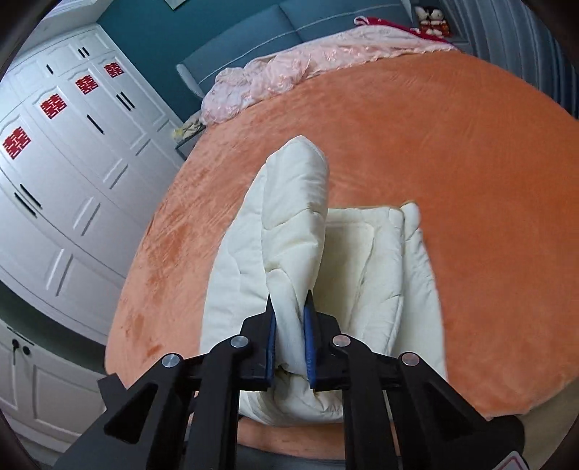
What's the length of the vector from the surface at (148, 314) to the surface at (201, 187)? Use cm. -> 46.2
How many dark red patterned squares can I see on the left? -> Four squares
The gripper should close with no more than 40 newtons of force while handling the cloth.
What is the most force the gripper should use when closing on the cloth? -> It should use no more than 40 newtons.
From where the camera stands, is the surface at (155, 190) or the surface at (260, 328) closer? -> surface at (260, 328)
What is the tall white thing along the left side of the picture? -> It is a white wardrobe with panelled doors.
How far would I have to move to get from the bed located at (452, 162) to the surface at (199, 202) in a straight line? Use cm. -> 68.5
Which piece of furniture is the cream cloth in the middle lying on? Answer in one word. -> Bed
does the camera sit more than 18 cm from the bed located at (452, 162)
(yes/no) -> Yes.
